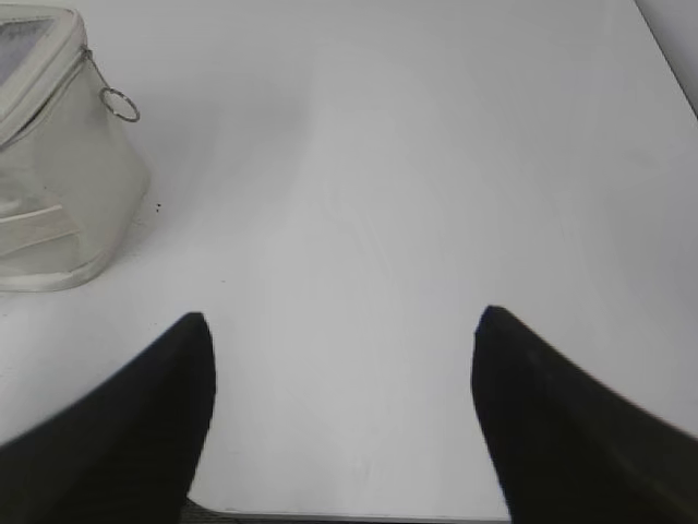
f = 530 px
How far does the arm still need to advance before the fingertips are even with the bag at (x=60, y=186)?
22.4 centimetres.

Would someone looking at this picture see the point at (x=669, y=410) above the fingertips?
No.

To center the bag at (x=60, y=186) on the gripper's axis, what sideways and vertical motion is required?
17.3 centimetres left and 3.3 centimetres down.

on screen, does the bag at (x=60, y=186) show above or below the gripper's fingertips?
Above.

